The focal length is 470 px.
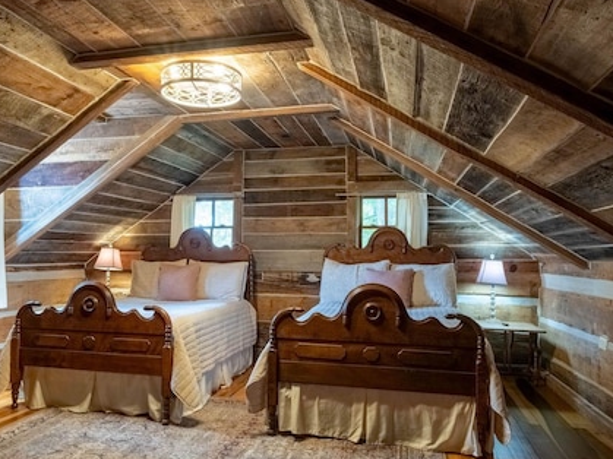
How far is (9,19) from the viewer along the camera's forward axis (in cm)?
210

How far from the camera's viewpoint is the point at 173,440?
2.75 m

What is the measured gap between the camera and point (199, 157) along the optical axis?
16.0ft

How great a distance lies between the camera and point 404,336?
2840 mm

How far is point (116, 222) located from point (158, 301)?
116 centimetres

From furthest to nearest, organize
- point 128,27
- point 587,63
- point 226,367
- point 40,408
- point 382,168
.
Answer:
point 382,168
point 226,367
point 40,408
point 128,27
point 587,63

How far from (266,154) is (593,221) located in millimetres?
3389

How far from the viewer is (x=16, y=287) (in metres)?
4.33

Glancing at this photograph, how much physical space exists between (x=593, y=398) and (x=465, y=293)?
4.95 ft

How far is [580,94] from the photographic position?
1.37 meters

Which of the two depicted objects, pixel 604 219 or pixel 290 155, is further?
pixel 290 155

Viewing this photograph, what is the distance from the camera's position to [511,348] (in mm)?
4450

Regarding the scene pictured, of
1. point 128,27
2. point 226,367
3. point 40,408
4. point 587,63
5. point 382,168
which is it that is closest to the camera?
point 587,63

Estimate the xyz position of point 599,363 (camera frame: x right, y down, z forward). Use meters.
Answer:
(1.98, 0.91, 3.33)

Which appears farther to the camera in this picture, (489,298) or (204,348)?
(489,298)

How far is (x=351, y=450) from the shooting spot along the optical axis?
271 centimetres

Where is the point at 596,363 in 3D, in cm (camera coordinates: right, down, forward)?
(198, 93, 337)

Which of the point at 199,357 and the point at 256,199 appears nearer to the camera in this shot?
the point at 199,357

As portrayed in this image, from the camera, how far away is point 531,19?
120 cm

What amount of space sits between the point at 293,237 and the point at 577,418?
9.52ft

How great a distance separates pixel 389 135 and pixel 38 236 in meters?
3.10

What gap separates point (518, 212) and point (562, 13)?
2362 mm

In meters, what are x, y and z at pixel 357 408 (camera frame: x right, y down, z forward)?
(0.31, 1.10, 2.88)
